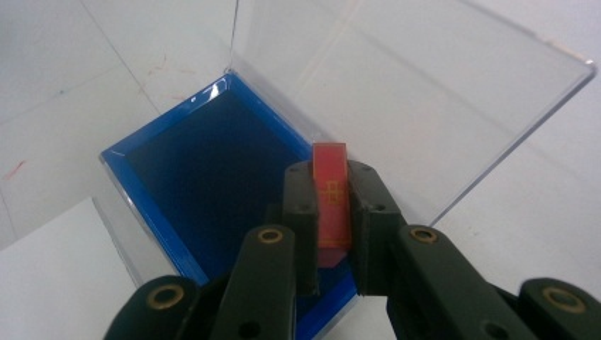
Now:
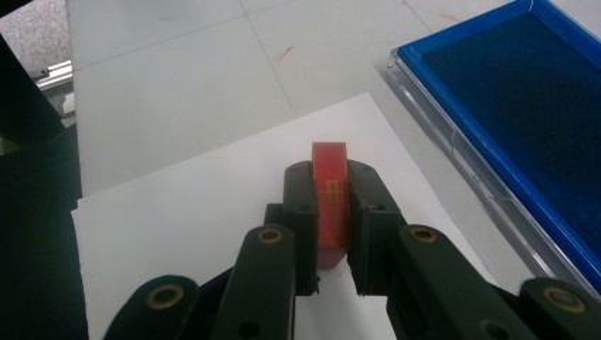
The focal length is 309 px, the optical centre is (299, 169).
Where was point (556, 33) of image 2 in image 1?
[247, 107]
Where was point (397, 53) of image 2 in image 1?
[102, 157]
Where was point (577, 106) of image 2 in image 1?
[255, 178]
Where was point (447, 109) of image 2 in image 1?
[139, 208]
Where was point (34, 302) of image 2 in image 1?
out of view
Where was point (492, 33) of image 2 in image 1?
[192, 117]
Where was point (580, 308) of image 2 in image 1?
on the gripper
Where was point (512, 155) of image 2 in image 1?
[190, 243]
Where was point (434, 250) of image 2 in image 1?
on the gripper
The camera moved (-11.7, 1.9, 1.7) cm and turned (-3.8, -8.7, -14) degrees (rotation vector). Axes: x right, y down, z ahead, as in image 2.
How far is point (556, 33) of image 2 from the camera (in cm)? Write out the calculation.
Same point in image 1: (247, 107)
Lens distortion: small
With the camera's turn undone = (247, 107) rotated by (3.8, 8.7, 14) degrees = (313, 81)
Disparity in x = 313 - 556 = -243 px
Pixels from centre = 313 - 299 = 14 px
Depth = (focal length * move right - pixels from centre * move ahead) / disparity = (309 * (-11.7) - 14 * 1.7) / (-243) = (-3615.3 - 23.8) / (-243) = -3639.1 / (-243) = 15.0 cm
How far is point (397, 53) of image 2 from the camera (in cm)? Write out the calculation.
Same point in image 1: (102, 157)
Lens distortion: small
With the camera's turn undone = (102, 157) rotated by (3.8, 8.7, 14) degrees = (171, 100)
Disparity in x = 171 - 397 = -226 px
Pixels from centre = 171 - 299 = -128 px
Depth = (focal length * move right - pixels from centre * move ahead) / disparity = (309 * (-11.7) - (-128) * 1.7) / (-226) = (-3615.3 - (-217.6)) / (-226) = -3397.7 / (-226) = 15.0 cm
